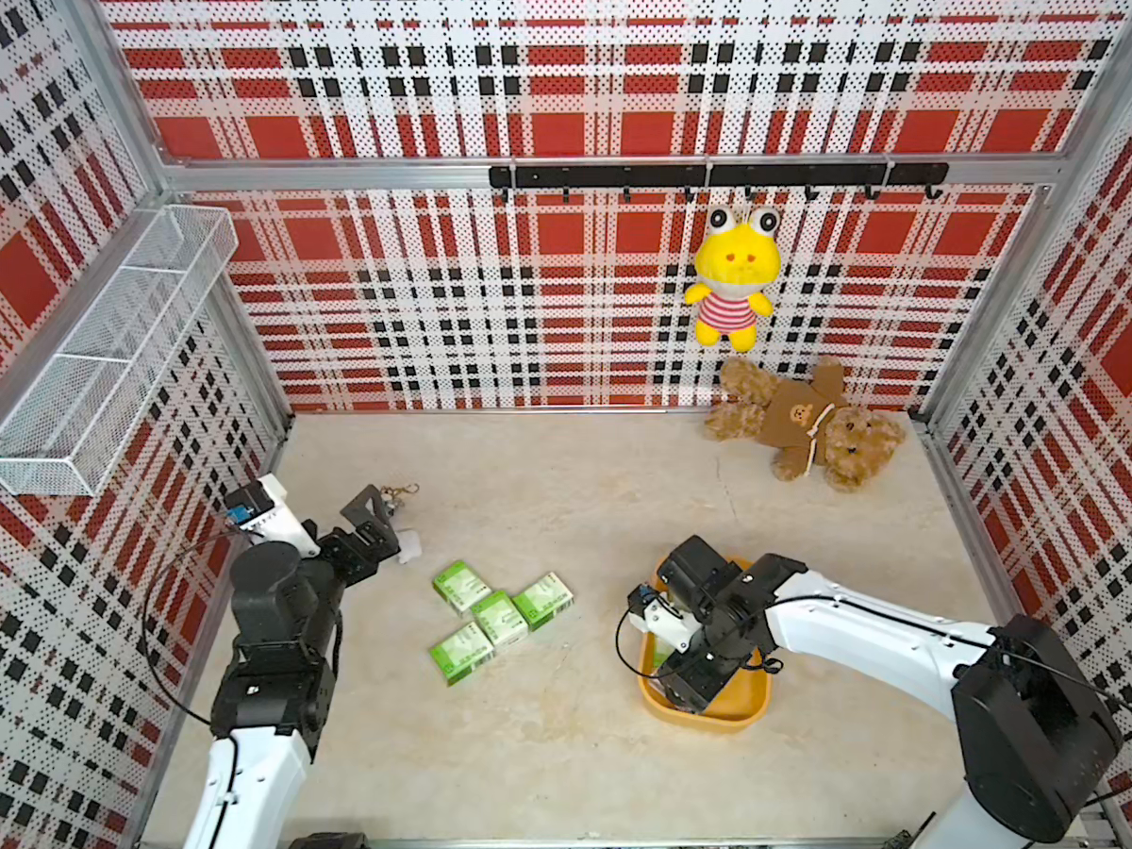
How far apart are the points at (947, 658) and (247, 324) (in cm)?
108.8
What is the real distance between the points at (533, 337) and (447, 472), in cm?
27.1
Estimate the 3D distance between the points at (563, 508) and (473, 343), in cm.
32.9
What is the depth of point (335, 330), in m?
1.151
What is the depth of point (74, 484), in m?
0.638
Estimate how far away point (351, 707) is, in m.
0.912
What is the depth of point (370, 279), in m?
1.072
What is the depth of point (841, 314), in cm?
113.3
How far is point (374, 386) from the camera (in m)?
1.247
